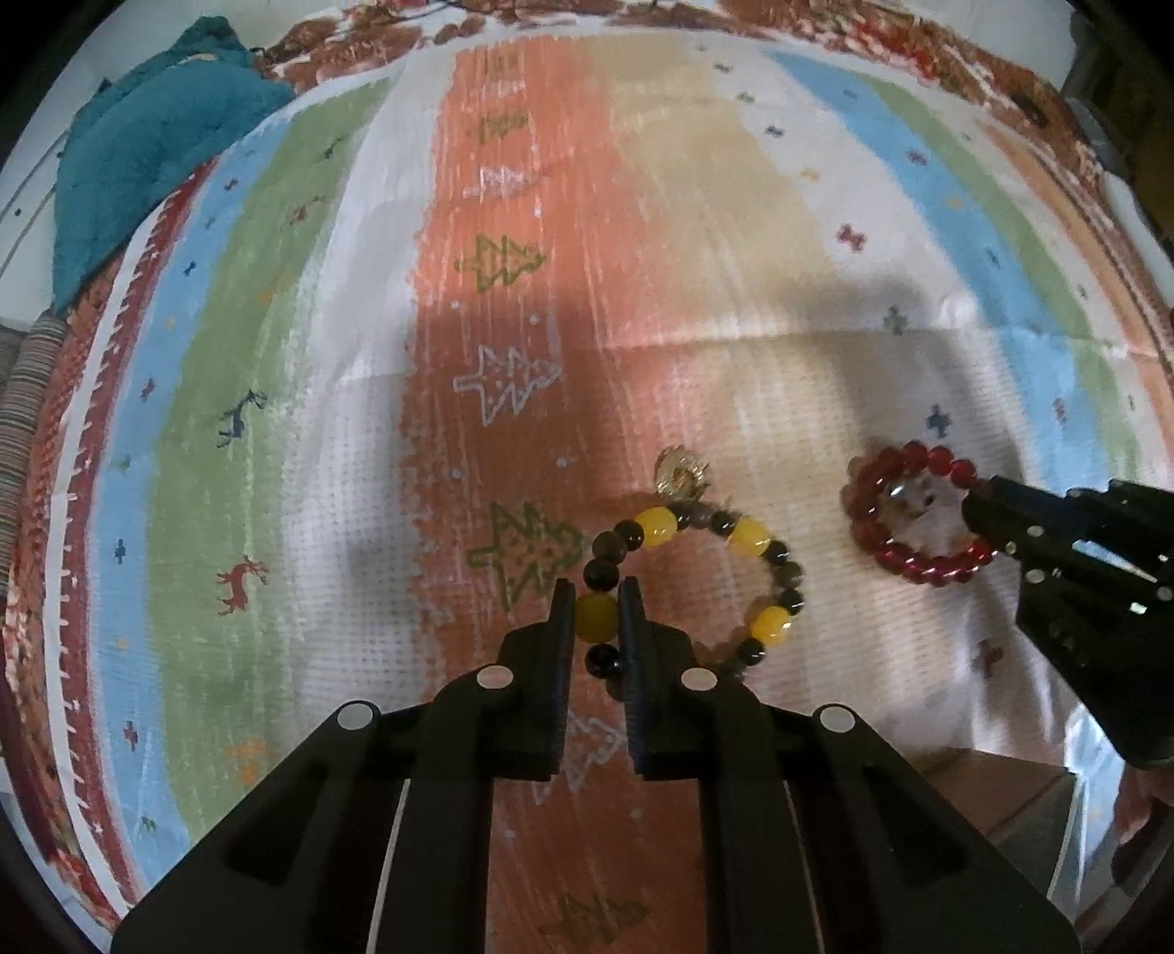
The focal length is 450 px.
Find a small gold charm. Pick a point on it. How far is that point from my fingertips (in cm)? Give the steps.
Where the fingertips would meet: at (593, 602), depth ≈ 13.1 cm
Small gold charm: at (682, 472), depth ≈ 16.2 cm
Ahead = object depth - fingertip depth = 16.2 - 13.1 = 3.1 cm
Right of the fingertips ≈ 3.2 cm
Down from the fingertips ≈ -3.9 cm
Straight-line distance = √(ahead² + right² + down²) = √(3.1² + 3.2² + (-3.9)²) = 5.9 cm
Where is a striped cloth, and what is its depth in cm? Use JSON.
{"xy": [293, 382], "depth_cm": 17.4}
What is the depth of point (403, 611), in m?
0.145
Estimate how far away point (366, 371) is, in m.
0.173
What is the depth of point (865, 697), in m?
0.136
